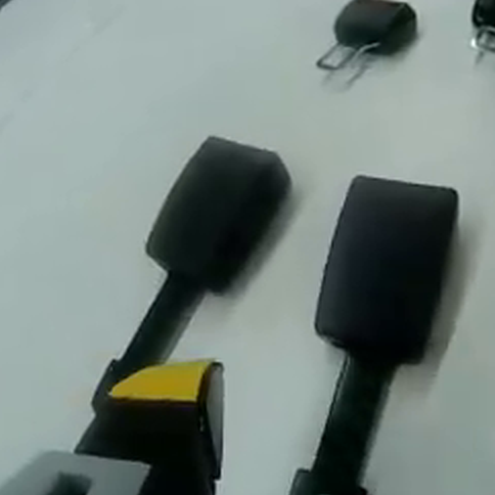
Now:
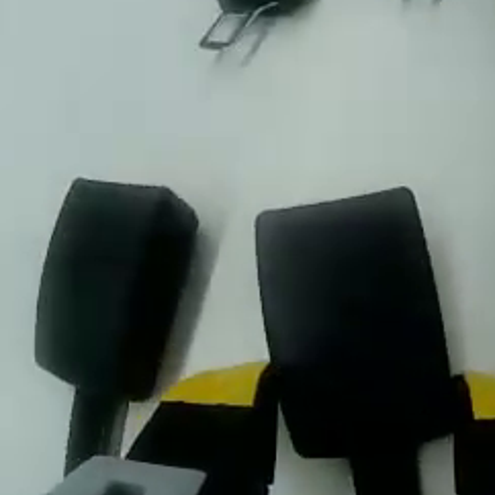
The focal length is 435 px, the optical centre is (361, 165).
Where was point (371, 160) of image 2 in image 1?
[424, 171]
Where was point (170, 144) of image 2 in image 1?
[279, 133]
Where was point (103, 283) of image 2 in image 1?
[214, 208]
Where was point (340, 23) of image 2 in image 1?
[425, 68]
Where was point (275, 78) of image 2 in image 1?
[367, 101]
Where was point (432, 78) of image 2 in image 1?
[485, 122]
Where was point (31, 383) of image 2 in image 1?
[124, 279]
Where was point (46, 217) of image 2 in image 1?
[168, 166]
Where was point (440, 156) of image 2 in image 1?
[475, 178]
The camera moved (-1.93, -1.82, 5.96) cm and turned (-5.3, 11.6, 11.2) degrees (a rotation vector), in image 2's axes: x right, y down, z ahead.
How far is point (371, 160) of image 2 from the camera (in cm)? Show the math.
Same point in image 1: (424, 171)
Lens distortion: small
Corrected for the turn = (424, 171) rotated by (5.3, -11.6, -11.2) degrees = (332, 127)
Parallax in x = 332 − 371 = -39 px
Pixels from centre = 332 − 361 = -29 px
Depth = (focal length × move right − pixels from centre × move ahead) ÷ parallax = (435 × (-1.93) − (-29) × 5.96) ÷ (-39) = (-839.55 − (-172.84)) ÷ (-39) = -666.71 ÷ (-39) = 17.1 cm
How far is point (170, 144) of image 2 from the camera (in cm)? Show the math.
Same point in image 1: (279, 133)
Lens distortion: too large to triangulate
Depth ≈ 18.7 cm
